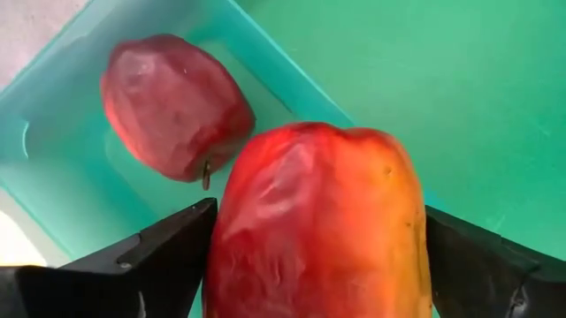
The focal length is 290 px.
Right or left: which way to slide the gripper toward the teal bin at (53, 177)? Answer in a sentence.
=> The teal bin at (53, 177) lies to the gripper's left.
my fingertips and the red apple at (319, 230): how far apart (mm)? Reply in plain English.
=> Distance from the fingertips to the red apple at (319, 230): 39 mm.
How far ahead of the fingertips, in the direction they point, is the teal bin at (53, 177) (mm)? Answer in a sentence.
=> Only counting the approach direction, the teal bin at (53, 177) is forward of the fingertip plane by 73 mm.
